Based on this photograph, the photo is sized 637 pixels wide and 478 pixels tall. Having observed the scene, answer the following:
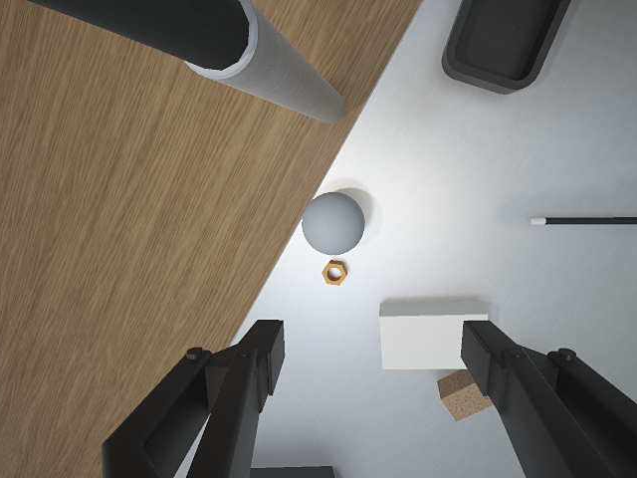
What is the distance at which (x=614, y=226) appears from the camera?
34.3 centimetres

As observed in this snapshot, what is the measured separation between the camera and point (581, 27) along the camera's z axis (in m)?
0.31

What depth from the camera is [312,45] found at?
0.99 m

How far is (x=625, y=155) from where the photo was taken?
326 mm

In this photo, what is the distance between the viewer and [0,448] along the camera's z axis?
5.507 ft

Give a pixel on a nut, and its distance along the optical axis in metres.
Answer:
(334,279), 0.413 metres

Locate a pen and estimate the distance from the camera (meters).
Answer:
(600, 220), 0.338 meters

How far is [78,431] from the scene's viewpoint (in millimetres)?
1561

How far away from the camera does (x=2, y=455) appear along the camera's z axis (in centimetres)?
168.8

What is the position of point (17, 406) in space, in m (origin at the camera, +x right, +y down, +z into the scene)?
(-1.265, 0.711, 1.589)

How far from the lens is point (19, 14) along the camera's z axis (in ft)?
3.76

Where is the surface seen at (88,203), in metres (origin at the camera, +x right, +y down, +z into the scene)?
(-0.782, -0.120, 1.268)

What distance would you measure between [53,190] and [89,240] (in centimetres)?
20.1

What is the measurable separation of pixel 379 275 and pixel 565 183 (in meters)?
0.22

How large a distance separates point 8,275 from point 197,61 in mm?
1539

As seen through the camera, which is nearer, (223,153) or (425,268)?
(425,268)

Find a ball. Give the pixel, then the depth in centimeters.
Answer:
[332, 223], 33.6 centimeters

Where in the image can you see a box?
(425,334)

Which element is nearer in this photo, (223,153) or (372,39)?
(372,39)

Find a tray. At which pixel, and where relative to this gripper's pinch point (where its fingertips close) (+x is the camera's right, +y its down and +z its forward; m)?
(502, 42), offset (0.155, -0.226, 0.190)

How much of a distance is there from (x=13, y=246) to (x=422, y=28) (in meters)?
1.61

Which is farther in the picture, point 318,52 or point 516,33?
point 318,52
